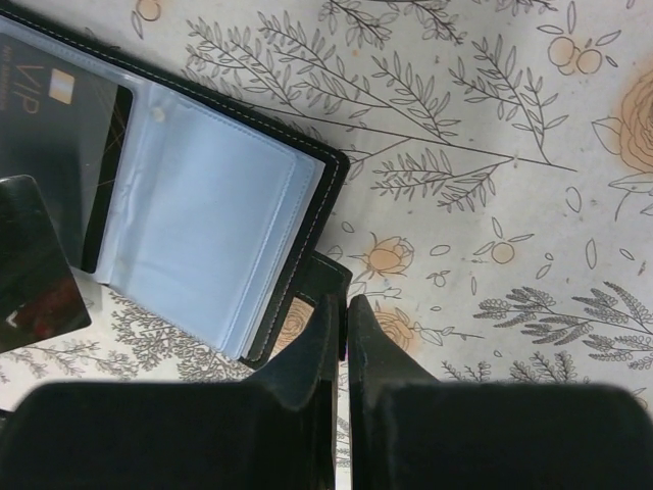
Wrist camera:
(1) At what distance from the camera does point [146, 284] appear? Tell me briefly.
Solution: 19.9 cm from the camera.
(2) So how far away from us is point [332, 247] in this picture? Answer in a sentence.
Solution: Point [332, 247] sits about 19.0 cm away.
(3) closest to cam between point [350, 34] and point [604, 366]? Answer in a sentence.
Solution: Point [350, 34] is in front.
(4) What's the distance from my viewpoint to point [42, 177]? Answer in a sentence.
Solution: Point [42, 177] sits about 18.7 cm away.
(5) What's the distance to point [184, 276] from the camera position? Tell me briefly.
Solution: Approximately 19.4 cm.
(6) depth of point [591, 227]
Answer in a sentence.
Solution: That's 16.9 cm.
